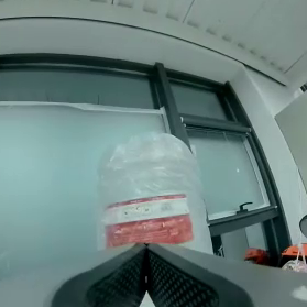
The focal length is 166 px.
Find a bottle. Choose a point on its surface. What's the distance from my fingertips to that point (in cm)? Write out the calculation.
Where the fingertips would meet: at (153, 239), depth ≈ 11.0 cm
Bottle: at (147, 189), depth ≈ 32.4 cm
Ahead = object depth - fingertip depth = 32.4 - 11.0 = 21.4 cm
Right of the fingertips ≈ 0.4 cm
Down from the fingertips ≈ -0.1 cm
Straight-line distance = √(ahead² + right² + down²) = √(21.4² + 0.4² + (-0.1)²) = 21.4 cm
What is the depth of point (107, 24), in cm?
114.7
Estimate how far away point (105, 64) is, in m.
1.43
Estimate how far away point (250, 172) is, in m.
1.40
